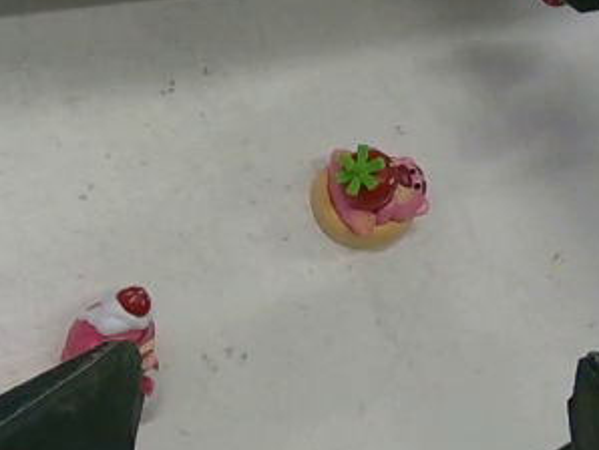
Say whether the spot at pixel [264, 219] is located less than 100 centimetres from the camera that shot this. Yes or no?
yes

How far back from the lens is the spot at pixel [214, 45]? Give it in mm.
458 millimetres

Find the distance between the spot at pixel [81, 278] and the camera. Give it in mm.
372 millimetres

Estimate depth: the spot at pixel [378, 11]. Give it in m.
0.525 metres

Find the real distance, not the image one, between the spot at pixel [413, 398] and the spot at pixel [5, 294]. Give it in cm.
20.7 centimetres

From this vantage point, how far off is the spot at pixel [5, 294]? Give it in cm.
35.6 centimetres

